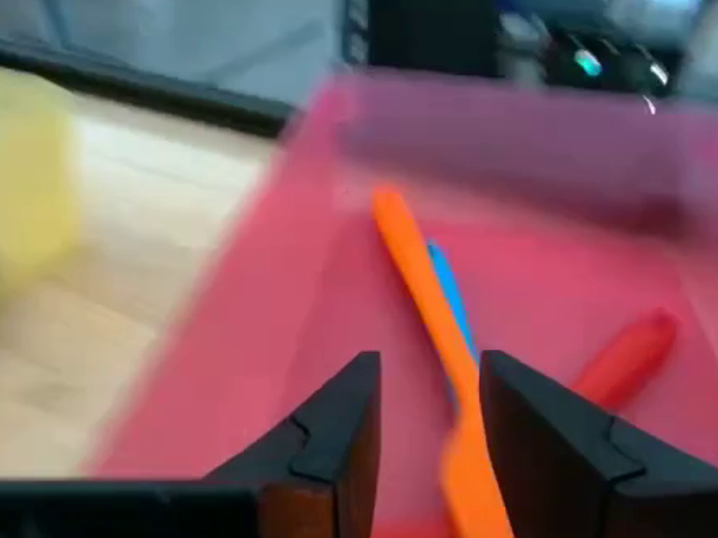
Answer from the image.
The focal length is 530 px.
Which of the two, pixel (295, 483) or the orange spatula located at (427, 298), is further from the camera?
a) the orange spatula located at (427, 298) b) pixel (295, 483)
a
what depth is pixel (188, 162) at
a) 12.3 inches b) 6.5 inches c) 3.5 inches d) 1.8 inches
a
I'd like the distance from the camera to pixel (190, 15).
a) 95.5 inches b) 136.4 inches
b
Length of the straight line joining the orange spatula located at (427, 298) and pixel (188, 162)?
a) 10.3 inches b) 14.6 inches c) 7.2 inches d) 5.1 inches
c
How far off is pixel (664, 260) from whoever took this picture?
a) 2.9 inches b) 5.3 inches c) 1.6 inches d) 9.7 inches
d
